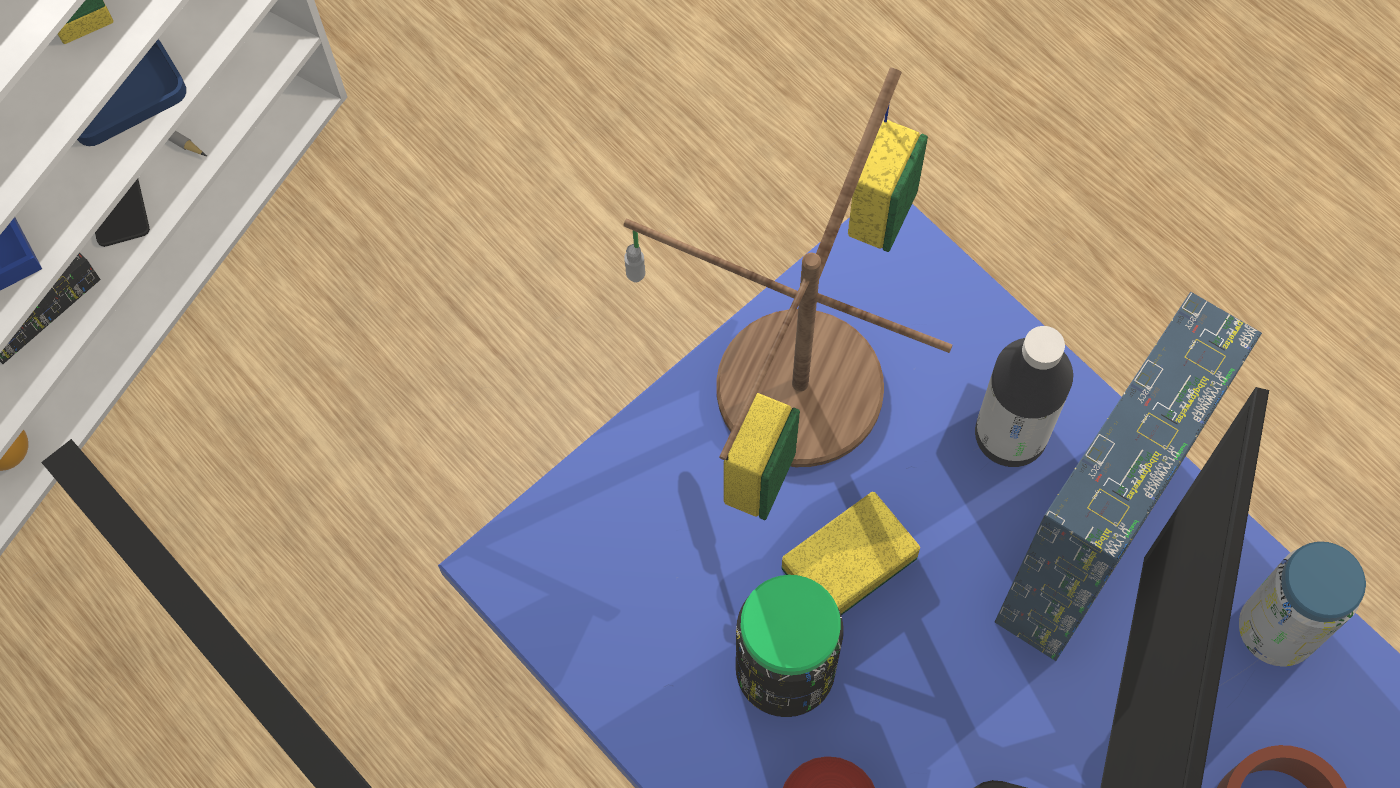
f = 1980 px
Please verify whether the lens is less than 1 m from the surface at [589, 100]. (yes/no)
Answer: no
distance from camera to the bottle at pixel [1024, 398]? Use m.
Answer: approx. 1.51 m
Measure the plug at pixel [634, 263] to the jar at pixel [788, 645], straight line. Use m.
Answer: approx. 0.33 m
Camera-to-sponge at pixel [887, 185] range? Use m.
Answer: approx. 1.50 m
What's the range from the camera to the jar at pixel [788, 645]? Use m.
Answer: approx. 1.43 m
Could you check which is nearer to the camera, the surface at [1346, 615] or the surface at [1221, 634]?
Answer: the surface at [1221, 634]
